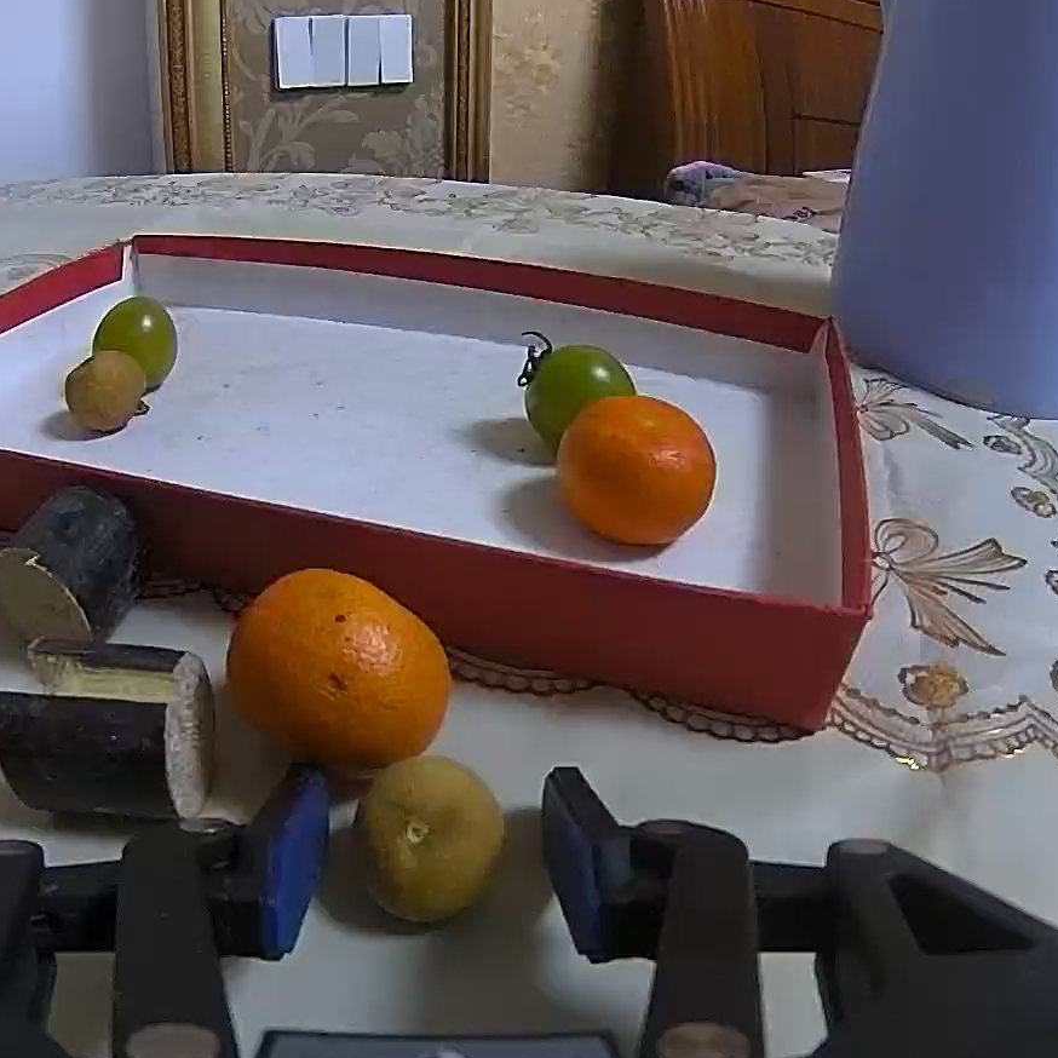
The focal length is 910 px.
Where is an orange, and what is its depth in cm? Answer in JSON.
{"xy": [332, 667], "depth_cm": 15.2}
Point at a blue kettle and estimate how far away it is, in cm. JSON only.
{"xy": [992, 268], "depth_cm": 31.8}
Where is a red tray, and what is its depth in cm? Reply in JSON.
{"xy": [339, 415], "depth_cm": 30.4}
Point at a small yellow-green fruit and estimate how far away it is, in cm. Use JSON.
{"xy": [103, 389], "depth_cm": 28.5}
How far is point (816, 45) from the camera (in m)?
1.152
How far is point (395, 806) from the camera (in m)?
0.145
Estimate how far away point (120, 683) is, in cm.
15.4
